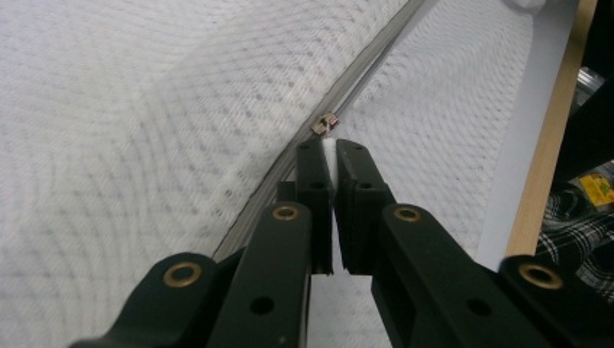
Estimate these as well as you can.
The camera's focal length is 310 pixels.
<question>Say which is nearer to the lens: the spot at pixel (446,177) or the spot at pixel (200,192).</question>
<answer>the spot at pixel (200,192)</answer>
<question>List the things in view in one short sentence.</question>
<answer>In view are a black gripper, white mesh fabric, a grey zipper with a metal slider, a wooden edge and some plaid fabric.</answer>
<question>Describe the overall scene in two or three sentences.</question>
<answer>A black two-fingered gripper reaches over white, textured mesh fabric with a grey zipper running diagonally across it. A small metal zipper slider sits just beyond the fingertips. At the right, a pale surface with a wooden edge borders a darker area with plaid fabric.</answer>
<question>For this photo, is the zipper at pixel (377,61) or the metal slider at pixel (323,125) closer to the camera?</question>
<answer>the metal slider</answer>
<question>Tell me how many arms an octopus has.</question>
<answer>An octopus has eight arms.</answer>
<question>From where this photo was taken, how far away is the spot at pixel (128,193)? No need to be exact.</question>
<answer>~5 inches</answer>
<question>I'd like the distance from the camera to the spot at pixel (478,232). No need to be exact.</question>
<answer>~7 inches</answer>
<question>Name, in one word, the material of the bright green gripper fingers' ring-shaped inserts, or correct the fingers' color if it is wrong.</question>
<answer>Black</answer>
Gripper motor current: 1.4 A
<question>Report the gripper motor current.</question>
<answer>1.4 A</answer>
